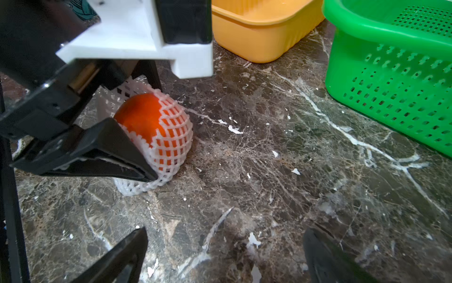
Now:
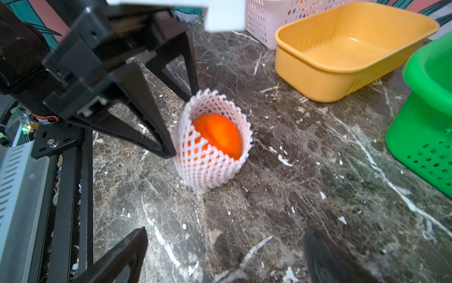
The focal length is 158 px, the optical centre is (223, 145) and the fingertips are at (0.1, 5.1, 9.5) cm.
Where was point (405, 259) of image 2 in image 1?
[352, 190]
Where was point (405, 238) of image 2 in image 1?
[351, 171]
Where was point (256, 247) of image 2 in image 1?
[217, 224]
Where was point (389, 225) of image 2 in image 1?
[337, 164]
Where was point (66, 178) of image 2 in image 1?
out of view
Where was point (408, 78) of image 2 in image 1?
[328, 13]
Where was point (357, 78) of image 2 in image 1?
[290, 28]
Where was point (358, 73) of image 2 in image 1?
[289, 22]
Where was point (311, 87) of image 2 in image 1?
[251, 49]
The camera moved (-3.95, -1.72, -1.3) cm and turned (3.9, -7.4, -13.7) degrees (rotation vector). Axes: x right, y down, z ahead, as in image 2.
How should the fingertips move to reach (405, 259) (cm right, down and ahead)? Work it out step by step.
Match in image 1: (352, 190)
Lens distortion: small
Corrected for the turn = (352, 190) rotated by (-3.9, 7.4, 13.7) degrees = (376, 245)
Shift in x = 376 - 405 = -29 px
Pixels from centre = 376 - 223 = 153 px
Depth = (focal length * move right - pixels from centre * move ahead) / shift = (158 * (-3.95) - 153 * (-1.3)) / (-29) = (-624.1 - (-198.9)) / (-29) = -425.2 / (-29) = 14.7 cm
Right of the camera ~ 17.0 cm
Down from the camera ~ 9.9 cm
Offset = (right, down, depth) - fingertips = (17.0, 9.9, 14.7) - (0.1, 5.1, 9.5) = (16.9, 4.8, 5.2) cm
Between the fingers? no
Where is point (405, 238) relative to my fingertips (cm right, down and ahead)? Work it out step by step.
Match in image 1: (351, 171)
Lens distortion: small
Corrected for the turn = (351, 171) rotated by (-3.9, 7.4, 13.7) degrees = (379, 223)
Shift in x = 379 - 405 = -26 px
Pixels from centre = 379 - 223 = 156 px
Depth = (focal length * move right - pixels from centre * move ahead) / shift = (158 * (-3.95) - 156 * (-1.3)) / (-26) = (-624.1 - (-202.8)) / (-26) = -421.3 / (-26) = 16.2 cm
Right of the camera ~ 18.7 cm
Down from the camera ~ 8.9 cm
Offset = (right, down, depth) - fingertips = (18.7, 8.9, 16.2) - (0.1, 5.1, 9.5) = (18.6, 3.8, 6.7) cm
Between the fingers? no
